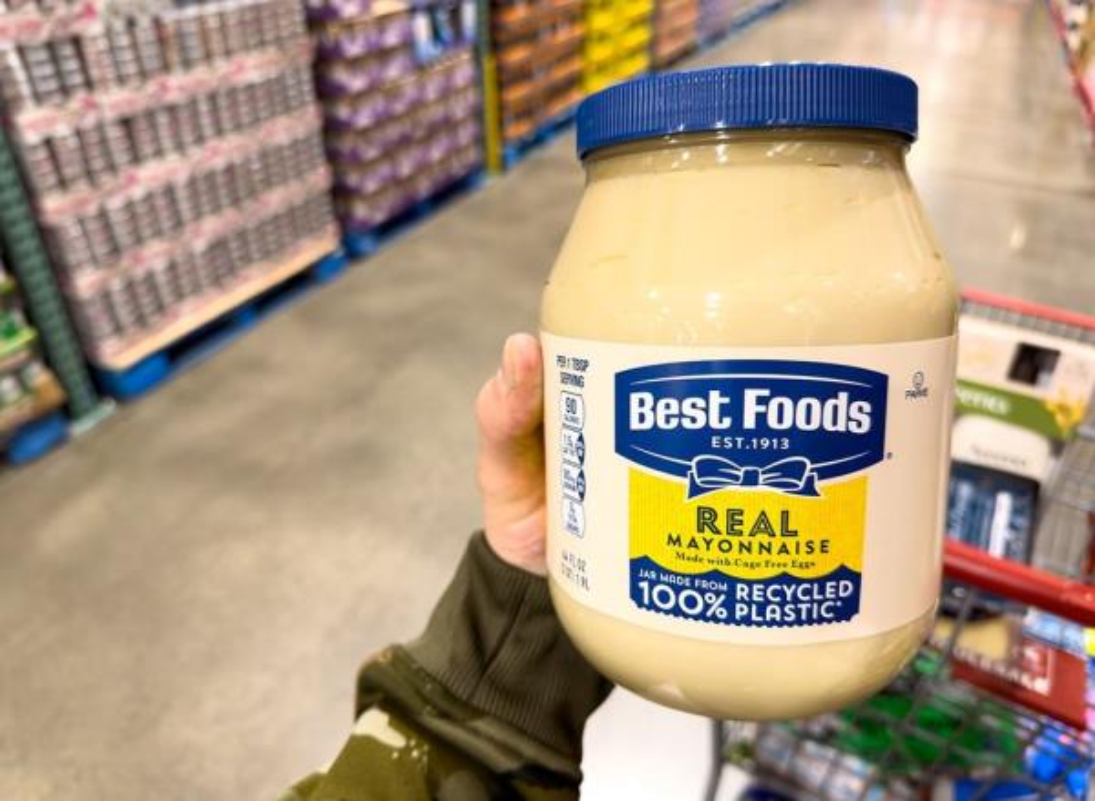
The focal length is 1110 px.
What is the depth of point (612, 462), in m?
0.374
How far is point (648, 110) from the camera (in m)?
0.365
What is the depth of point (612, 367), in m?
0.364
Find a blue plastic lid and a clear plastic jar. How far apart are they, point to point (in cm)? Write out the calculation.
Blue plastic lid: pixel (750, 101), depth ≈ 35.2 cm
Clear plastic jar: pixel (750, 393), depth ≈ 34.3 cm
Gap in the image plane ≈ 9.3 cm
Depth gap = 35.2 - 34.3 = 0.9 cm
Straight-line distance = √(gap in the image plane² + depth gap²) = √(9.3² + 0.9²) = 9.3 cm
